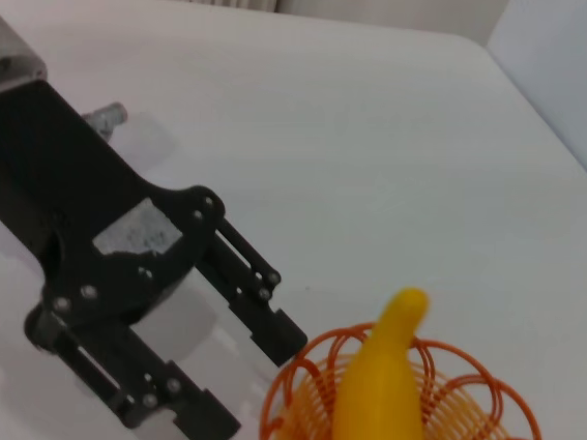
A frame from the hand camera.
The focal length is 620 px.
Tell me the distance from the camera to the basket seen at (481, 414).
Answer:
About 26.2 cm.
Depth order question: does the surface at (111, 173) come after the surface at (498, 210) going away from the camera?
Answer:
No.
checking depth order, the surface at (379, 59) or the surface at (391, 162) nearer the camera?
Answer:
The surface at (391, 162).
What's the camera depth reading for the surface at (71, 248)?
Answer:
About 19.5 cm.
